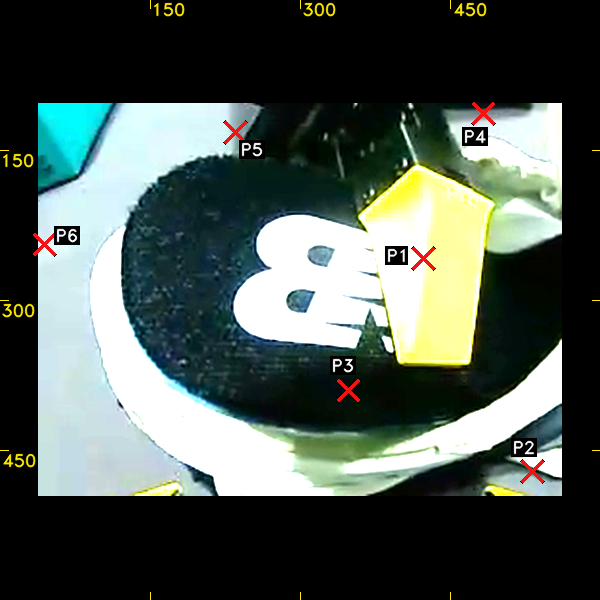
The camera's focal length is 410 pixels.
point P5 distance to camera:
0.304 m.
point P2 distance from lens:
0.155 m.
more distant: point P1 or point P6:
Point P6.
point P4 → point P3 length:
0.301 m.
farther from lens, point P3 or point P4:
Point P4.
